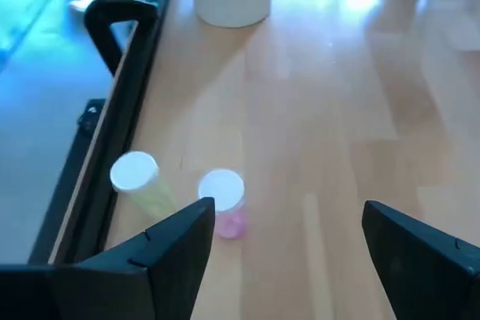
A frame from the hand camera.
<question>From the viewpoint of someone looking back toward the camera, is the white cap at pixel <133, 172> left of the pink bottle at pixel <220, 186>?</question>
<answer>No</answer>
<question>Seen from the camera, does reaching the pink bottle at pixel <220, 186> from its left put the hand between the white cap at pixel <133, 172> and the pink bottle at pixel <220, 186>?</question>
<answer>Yes</answer>
